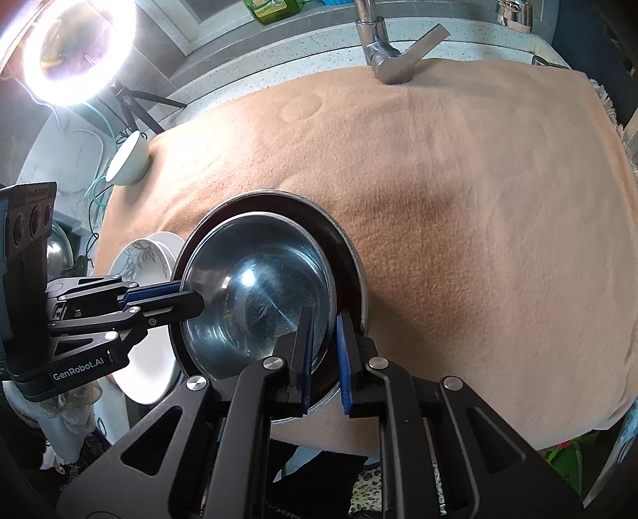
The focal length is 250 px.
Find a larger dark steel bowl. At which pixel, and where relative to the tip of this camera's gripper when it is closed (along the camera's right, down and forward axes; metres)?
(347, 255), offset (0.013, -0.036, 0.004)

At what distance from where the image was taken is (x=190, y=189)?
0.270m

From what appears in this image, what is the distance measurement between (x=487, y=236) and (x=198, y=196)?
295 mm

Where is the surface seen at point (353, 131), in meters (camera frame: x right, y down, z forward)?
(0.031, -0.118, 0.214)

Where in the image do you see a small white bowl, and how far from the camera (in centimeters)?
(127, 161), 28.2 centimeters

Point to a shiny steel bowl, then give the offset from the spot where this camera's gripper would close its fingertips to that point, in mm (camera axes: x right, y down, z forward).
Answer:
(255,296), offset (-45, -9, 32)

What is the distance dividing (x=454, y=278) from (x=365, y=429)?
0.131 meters

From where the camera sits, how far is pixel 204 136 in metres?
0.294

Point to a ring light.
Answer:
[67, 47]

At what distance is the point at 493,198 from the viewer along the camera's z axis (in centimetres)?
15.9

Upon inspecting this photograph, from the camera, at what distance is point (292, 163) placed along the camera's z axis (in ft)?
0.742

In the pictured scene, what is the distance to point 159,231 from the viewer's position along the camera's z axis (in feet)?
0.896

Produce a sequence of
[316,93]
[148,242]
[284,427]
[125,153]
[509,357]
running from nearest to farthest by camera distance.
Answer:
[509,357] → [284,427] → [148,242] → [316,93] → [125,153]

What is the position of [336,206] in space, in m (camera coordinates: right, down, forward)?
(0.013, -0.041, 0.200)

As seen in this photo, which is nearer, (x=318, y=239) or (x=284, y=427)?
(x=318, y=239)

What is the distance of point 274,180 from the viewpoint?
0.227 m

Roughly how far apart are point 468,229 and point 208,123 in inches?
14.15

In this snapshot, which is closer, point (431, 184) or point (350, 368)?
point (350, 368)

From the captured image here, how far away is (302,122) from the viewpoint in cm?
23.7

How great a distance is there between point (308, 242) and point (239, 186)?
14.8cm

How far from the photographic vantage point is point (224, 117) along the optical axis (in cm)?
29.1
